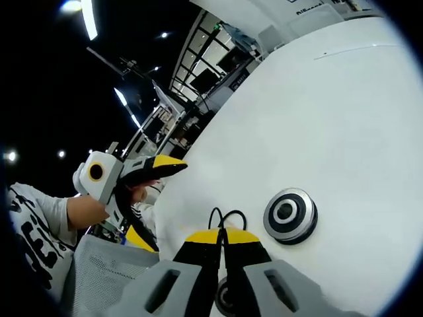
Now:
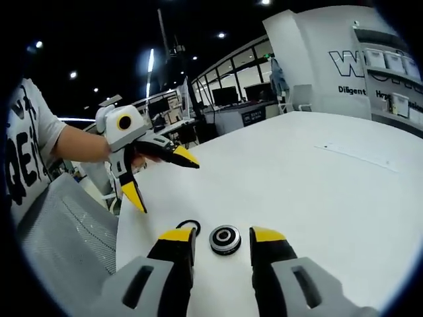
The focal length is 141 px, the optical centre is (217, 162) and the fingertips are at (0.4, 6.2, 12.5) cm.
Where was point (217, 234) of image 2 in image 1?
[272, 214]
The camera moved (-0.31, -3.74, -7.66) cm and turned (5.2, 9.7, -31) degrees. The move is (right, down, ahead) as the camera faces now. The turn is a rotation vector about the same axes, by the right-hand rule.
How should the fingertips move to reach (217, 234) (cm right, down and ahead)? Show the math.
Same point in image 1: (272, 214)
Lens distortion: small
Corrected for the turn = (272, 214) rotated by (-5.2, -9.7, 31) degrees = (211, 242)
Disparity in y = 242 − 234 = 8 px, too small to triangulate
Estimated depth ≈ 17.3 cm
Right of the camera ≈ -0.1 cm
Down from the camera ≈ 9.7 cm
Offset = (right, down, depth) − fingertips = (-0.1, 9.7, 17.3) − (0.4, 6.2, 12.5) = (-0.5, 3.5, 4.8) cm
Between the fingers? no
